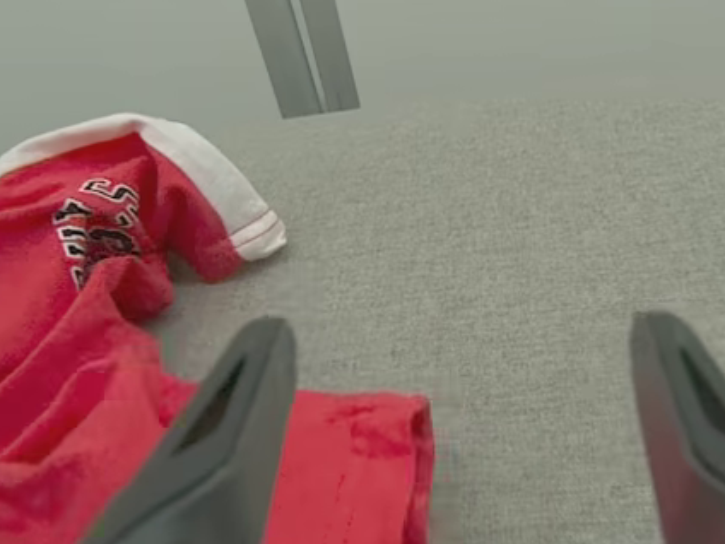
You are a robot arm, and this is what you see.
Input: Is the surface at <325, 82> nearer to the camera than the surface at <392, 450>, or the other way round? Format: JSON
Output: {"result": "surface at <392, 450>"}
Input: Is the surface at <462, 64> nearer to the camera than the surface at <253, 471>, or the other way round? Format: JSON
Output: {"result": "surface at <253, 471>"}
Input: Is the surface at <248, 194> nearer to the camera than the surface at <223, 19>, or the other way round? Format: JSON
Output: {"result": "surface at <248, 194>"}
Input: Tell me the distance between the surface at <573, 194> and the surface at <248, 194>. Give it in m. Round it. Format: JSON
Output: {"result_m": 0.12}
Input: What is the depth value of the surface at <573, 194> (m)? Round it. Format: JSON
Output: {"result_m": 0.32}
Input: How much distance lies between the surface at <223, 19> and the surface at <325, 82>, point to point (m)? Round it. Format: JSON
Output: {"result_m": 0.10}
